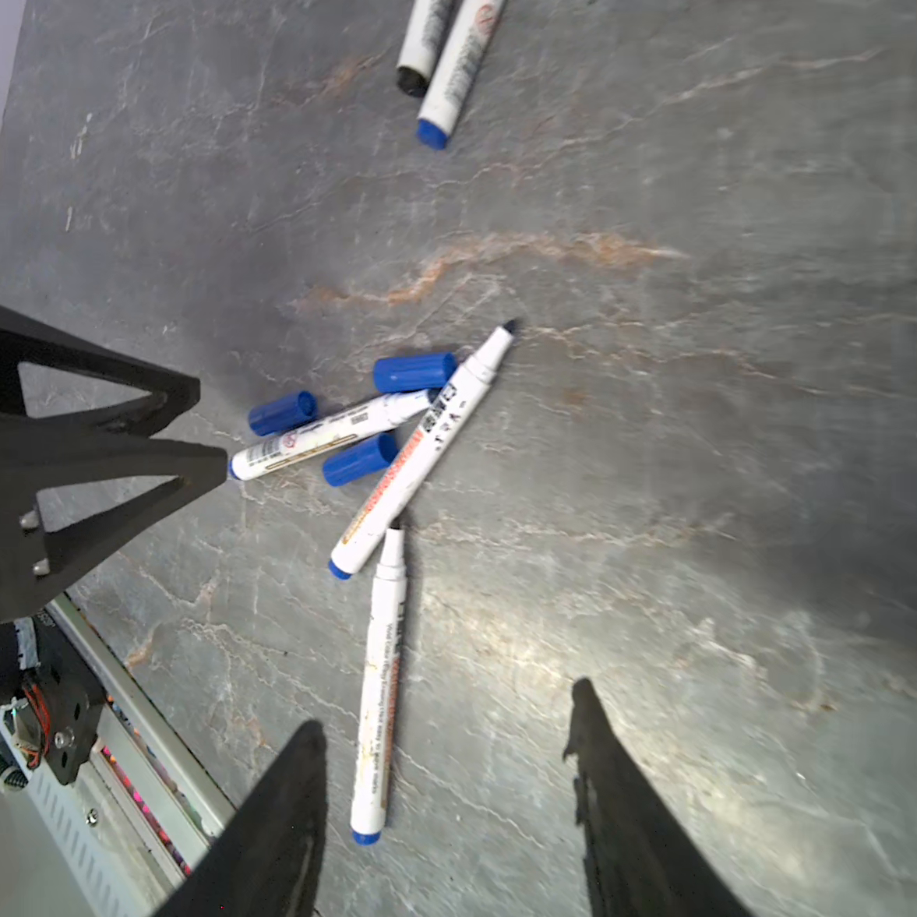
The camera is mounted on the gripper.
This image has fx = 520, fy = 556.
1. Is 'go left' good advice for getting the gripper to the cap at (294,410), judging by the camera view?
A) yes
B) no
A
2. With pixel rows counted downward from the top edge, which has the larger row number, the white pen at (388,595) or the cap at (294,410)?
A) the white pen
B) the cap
A
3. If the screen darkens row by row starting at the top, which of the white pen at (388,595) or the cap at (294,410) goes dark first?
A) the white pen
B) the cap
B
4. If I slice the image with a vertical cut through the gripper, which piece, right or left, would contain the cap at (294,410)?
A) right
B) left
B
